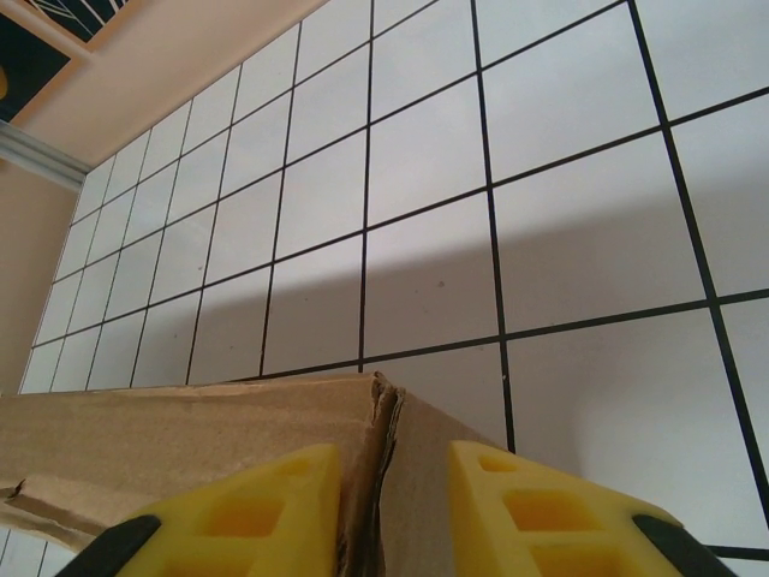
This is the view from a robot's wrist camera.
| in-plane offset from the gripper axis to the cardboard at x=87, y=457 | left: 12 cm; down: 7 cm |
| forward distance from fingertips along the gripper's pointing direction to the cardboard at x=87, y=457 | 7 cm |
